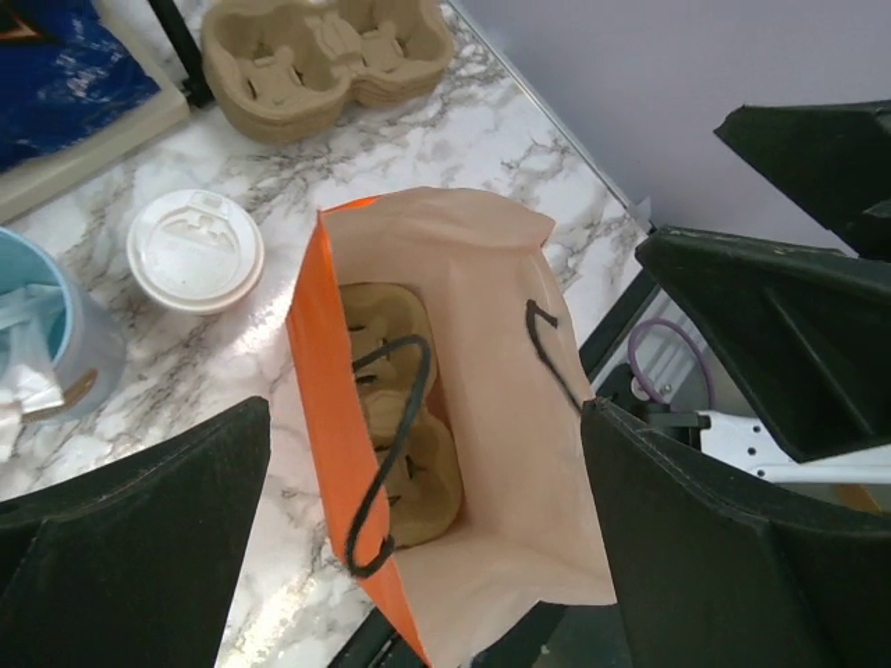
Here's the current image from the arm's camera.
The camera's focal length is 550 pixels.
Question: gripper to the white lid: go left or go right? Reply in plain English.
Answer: Left.

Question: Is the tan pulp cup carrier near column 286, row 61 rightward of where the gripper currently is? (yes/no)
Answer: No.

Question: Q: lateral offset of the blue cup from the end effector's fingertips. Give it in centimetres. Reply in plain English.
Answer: Just about 20.9 centimeters to the left.

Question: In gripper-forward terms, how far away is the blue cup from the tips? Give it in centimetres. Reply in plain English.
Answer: Roughly 12.4 centimeters ahead of the tips.

